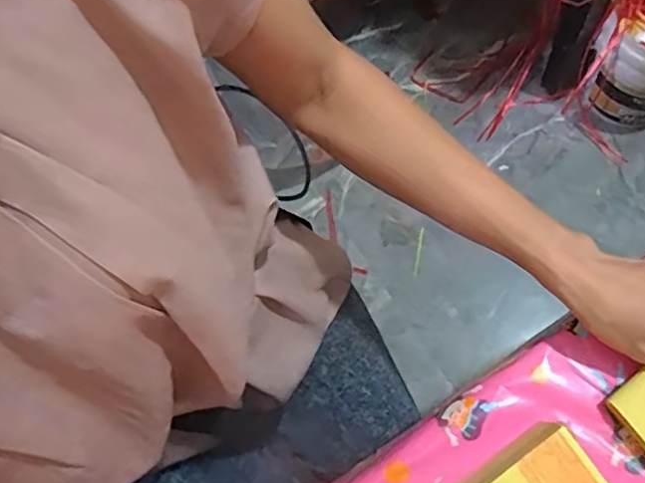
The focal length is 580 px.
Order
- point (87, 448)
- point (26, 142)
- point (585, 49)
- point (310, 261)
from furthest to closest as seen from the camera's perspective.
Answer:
point (585, 49), point (310, 261), point (87, 448), point (26, 142)

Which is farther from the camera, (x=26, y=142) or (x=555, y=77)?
(x=555, y=77)

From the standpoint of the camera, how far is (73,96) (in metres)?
0.223

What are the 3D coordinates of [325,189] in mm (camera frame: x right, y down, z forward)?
(19, -112, 1272)

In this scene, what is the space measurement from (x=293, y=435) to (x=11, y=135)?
1.542 ft

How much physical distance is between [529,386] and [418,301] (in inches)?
30.92

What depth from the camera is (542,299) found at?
1088mm

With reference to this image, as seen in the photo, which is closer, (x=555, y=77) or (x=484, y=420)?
(x=484, y=420)

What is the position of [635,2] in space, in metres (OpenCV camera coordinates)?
(0.640, -0.490, 1.084)

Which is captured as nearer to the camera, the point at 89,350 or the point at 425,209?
the point at 89,350

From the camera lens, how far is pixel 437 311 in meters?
1.165

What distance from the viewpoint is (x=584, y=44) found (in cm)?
113.3

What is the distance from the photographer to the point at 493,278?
114.4 cm

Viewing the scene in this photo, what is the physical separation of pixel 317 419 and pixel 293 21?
1.301ft

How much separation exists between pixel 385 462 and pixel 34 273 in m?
0.267

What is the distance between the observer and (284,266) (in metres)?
0.504

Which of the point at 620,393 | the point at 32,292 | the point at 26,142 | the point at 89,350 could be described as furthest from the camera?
the point at 620,393

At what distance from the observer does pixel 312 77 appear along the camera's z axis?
362mm

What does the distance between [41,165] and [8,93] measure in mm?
24

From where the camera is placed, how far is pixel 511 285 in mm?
1125

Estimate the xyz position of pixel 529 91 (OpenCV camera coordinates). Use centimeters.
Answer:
(48.0, -34.6, 126.3)

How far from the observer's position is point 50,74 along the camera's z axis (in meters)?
0.215

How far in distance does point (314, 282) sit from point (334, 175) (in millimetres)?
751
